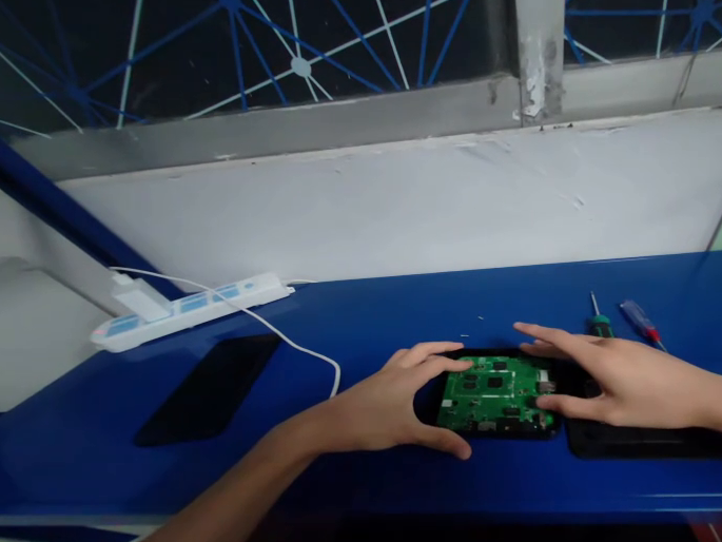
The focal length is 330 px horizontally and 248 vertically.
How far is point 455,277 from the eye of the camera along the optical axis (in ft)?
1.74

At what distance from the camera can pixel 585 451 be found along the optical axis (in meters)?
0.19

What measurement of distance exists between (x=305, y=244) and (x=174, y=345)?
257mm

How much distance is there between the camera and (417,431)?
0.23 m

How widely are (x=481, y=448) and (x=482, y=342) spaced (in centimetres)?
14.1

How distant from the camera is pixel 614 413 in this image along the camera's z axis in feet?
0.57

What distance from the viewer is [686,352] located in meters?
0.50

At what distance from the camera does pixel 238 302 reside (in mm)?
603

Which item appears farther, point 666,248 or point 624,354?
point 666,248

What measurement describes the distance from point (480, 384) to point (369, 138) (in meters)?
0.45

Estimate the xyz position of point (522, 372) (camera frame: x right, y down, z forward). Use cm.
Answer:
(14.6, 12.7, 27.3)

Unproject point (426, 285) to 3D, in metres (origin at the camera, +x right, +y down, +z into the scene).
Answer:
(0.101, 0.030, 0.523)

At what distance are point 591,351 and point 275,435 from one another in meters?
0.23

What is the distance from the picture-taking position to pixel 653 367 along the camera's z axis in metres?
0.17

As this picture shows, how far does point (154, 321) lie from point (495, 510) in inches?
21.17

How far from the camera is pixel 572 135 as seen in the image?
0.35 m

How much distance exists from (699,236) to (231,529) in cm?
63.9

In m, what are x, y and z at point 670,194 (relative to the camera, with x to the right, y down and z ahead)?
(0.399, -0.144, 0.345)

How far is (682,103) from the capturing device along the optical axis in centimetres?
35.4
